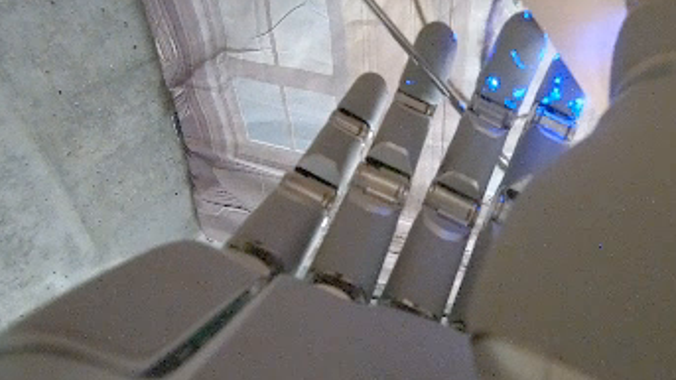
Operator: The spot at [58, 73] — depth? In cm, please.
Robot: 70.5 centimeters.
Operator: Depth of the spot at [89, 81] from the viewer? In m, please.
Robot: 0.748 meters.
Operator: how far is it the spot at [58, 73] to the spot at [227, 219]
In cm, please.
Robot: 35.8 centimeters.
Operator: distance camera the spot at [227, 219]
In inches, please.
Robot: 37.7 inches.
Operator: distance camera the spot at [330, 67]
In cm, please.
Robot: 64.9 centimeters.
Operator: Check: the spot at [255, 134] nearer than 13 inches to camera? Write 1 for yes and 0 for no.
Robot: 0
